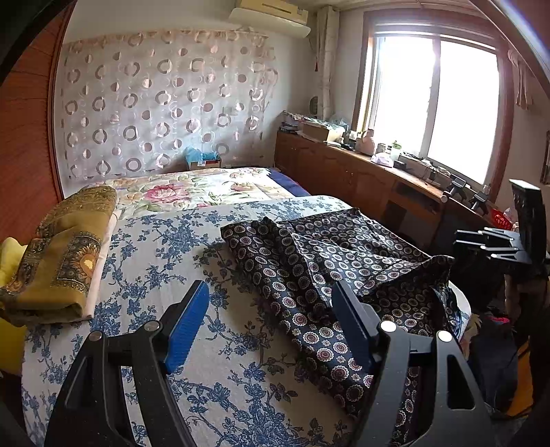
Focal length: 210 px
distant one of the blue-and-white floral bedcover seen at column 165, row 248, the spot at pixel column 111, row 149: the spot at pixel column 111, row 149
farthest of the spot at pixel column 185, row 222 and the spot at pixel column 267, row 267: the spot at pixel column 185, row 222
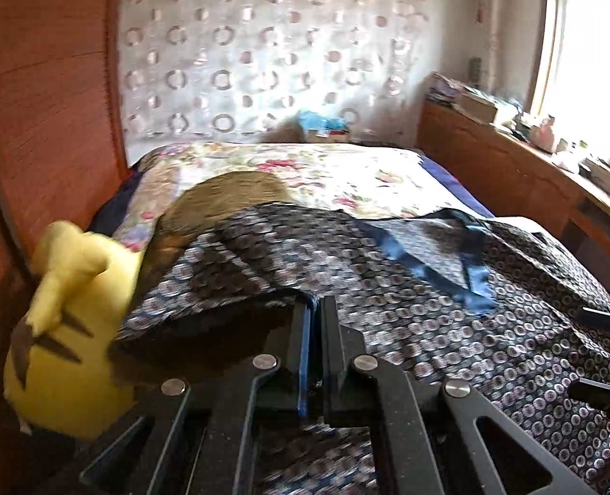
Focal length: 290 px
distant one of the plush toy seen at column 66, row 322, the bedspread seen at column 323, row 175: the bedspread
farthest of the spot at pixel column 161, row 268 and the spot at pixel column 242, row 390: the spot at pixel column 161, row 268
